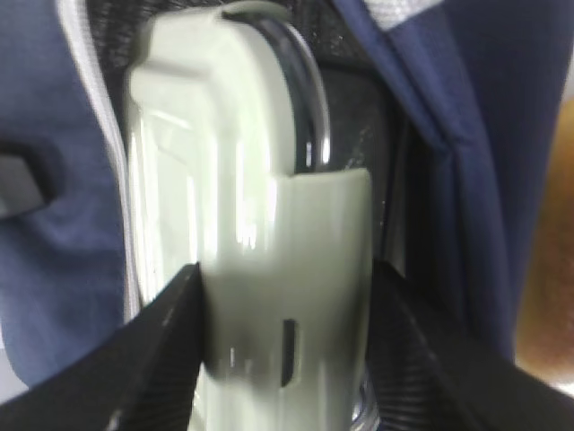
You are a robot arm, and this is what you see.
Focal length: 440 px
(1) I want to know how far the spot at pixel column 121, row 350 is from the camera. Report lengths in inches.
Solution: 3.0 inches
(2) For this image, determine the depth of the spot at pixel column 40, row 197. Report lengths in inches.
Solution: 6.6 inches
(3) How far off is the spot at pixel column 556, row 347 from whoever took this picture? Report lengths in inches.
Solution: 6.4 inches
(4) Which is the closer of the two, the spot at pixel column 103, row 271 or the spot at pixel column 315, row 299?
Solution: the spot at pixel column 315, row 299
